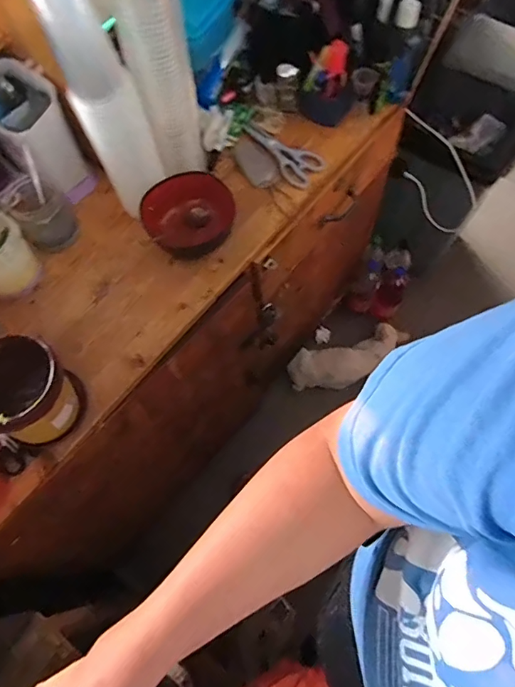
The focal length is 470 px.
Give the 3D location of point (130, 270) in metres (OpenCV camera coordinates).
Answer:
(-0.221, -0.126, 0.810)

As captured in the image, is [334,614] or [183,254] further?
[183,254]

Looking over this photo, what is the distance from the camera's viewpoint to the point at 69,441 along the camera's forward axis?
706 millimetres

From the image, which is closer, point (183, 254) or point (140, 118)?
point (140, 118)

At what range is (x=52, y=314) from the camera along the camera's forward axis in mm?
787

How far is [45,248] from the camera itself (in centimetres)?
84.2

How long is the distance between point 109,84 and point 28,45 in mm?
218

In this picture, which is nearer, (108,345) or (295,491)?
(295,491)

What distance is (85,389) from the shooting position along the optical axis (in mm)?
725

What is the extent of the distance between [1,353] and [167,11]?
0.515 m

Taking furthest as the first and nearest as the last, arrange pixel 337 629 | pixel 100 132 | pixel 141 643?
1. pixel 100 132
2. pixel 337 629
3. pixel 141 643

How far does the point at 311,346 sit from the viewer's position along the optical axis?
1.613 metres

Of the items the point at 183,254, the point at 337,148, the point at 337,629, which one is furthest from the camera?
the point at 337,148

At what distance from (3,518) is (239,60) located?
0.941m

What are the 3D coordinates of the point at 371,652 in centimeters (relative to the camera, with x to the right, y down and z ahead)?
(9.0, 24.4, 36.9)

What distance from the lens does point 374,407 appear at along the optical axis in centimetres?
30.3

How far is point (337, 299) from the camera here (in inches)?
62.58

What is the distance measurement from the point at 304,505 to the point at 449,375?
0.150 m

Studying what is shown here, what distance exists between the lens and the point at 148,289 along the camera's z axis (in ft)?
2.602

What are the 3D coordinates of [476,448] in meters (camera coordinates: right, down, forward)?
(0.102, 0.049, 0.219)

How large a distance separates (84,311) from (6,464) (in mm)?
265

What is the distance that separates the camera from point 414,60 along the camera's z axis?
924 millimetres

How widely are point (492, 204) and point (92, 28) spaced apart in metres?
1.668
